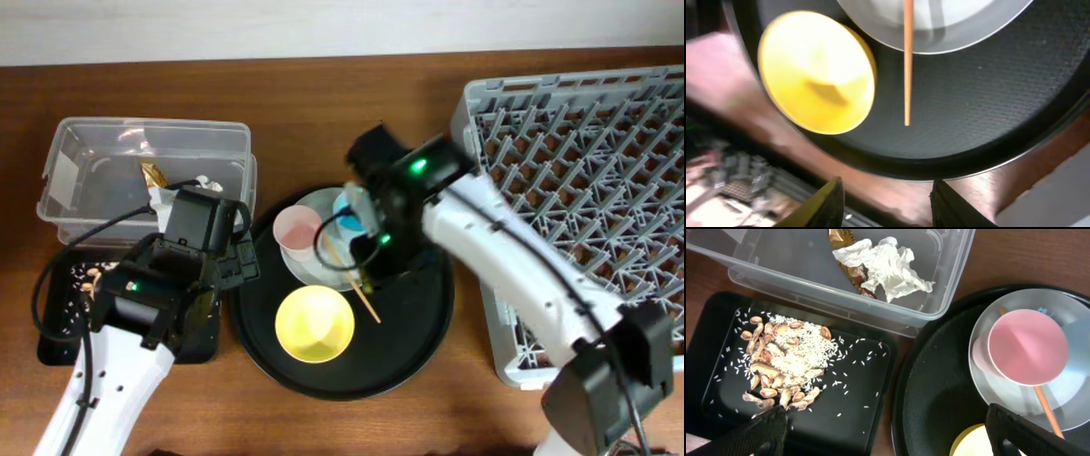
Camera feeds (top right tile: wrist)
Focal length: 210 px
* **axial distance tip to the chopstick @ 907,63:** 0.126 metres
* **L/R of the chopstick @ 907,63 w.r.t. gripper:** right
